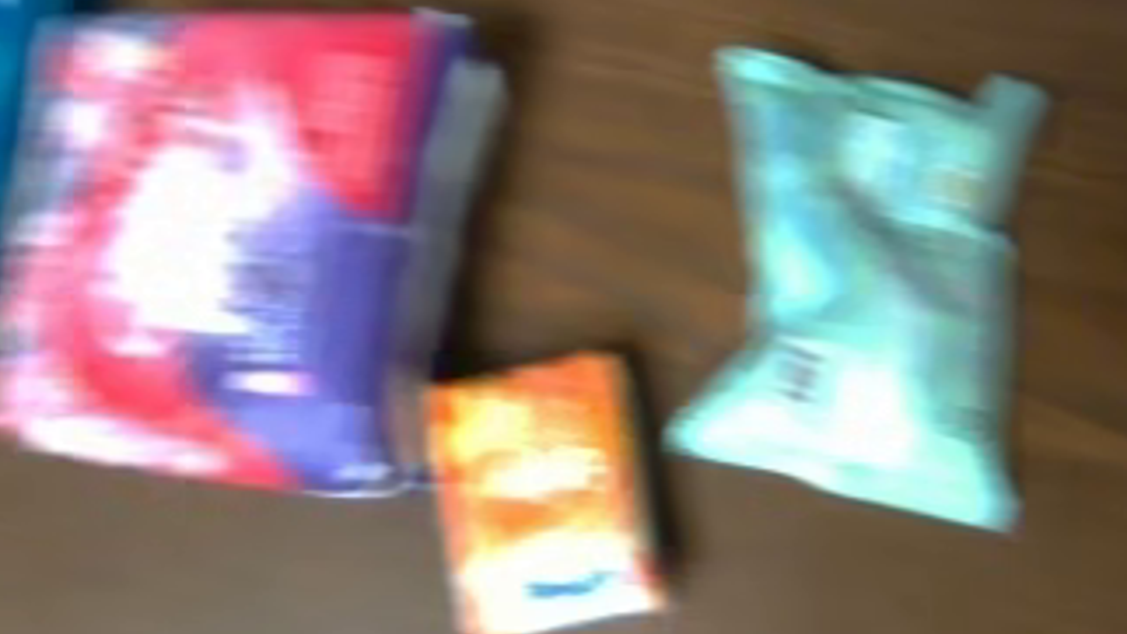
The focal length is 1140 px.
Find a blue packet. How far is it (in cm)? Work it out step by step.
Location: (852, 404)
Endpoints: (839, 493), (885, 82)
Size in the image = √((885 − 839)² + (493 − 82)²) = 414 px
Real size ≈ 11.6 cm
Distance = focal length × real size / size in the image = 1140 × 11.6 / 414 = 31.9 cm
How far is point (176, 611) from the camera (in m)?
0.361
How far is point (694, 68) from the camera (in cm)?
34.7
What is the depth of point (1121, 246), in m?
0.318
